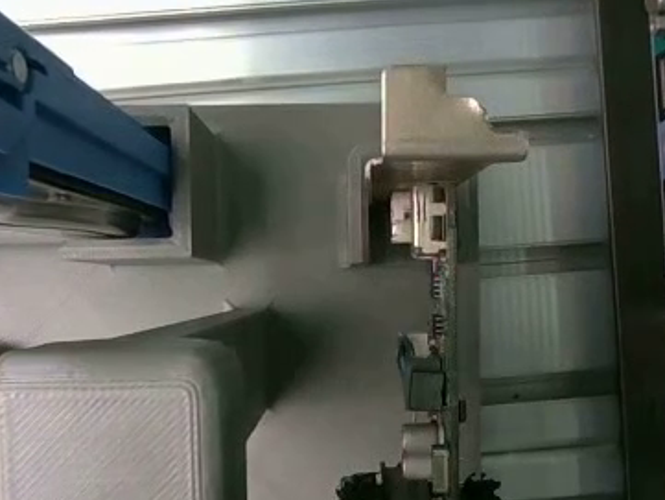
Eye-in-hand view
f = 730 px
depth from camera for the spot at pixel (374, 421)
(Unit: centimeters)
Around 21.9 centimeters

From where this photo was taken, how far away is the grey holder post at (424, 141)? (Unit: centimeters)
Around 12.0 centimeters

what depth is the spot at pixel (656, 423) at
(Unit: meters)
Around 0.204 meters

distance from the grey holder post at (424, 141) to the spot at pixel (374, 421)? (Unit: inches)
Around 4.8 inches

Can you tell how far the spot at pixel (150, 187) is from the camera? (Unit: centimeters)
Around 16.8 centimeters

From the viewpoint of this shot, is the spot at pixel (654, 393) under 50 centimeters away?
Yes

